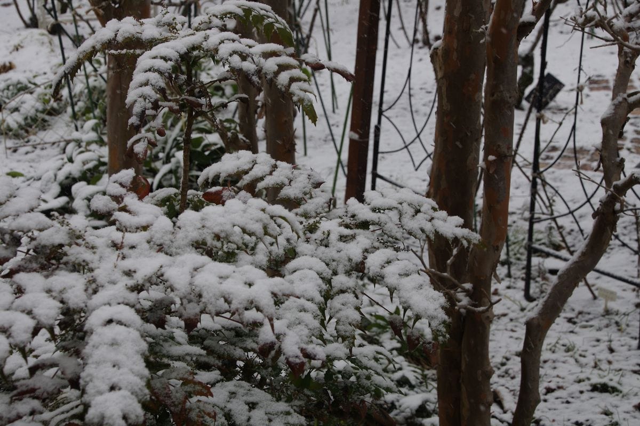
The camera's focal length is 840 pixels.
Query: Let me know the depth of the thin tree trunk located at x=247, y=105.
1: 9.4 feet 2: 15.2 feet 3: 24.5 feet 4: 39.7 feet
Result: 1: 9.4 feet
Query: Is distance camera to the black metal rod located at x=534, y=162 smaller than 20 feet?
1: Yes 2: No
Result: 1: Yes
Query: please estimate depth for the point at x=137, y=210
1: 2.7 feet 2: 6.7 feet 3: 10.6 feet 4: 4.2 feet
Result: 2: 6.7 feet
